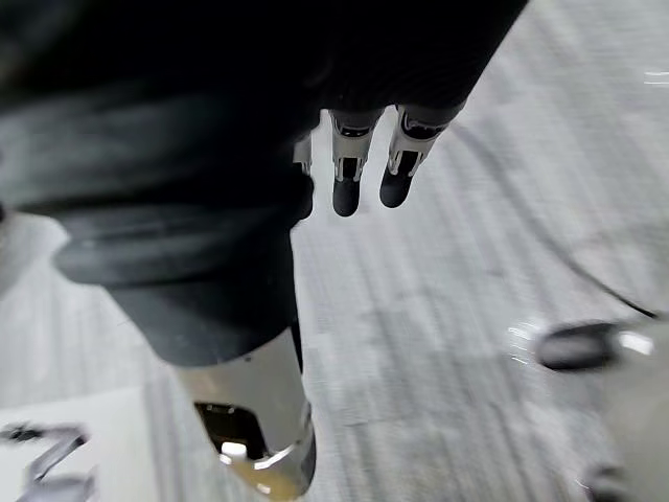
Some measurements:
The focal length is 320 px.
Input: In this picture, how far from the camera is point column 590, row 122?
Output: 572 mm, roughly.
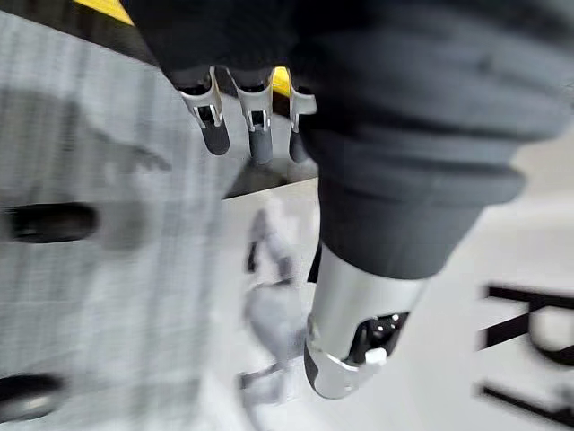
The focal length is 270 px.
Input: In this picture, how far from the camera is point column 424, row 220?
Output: 59 mm, roughly.
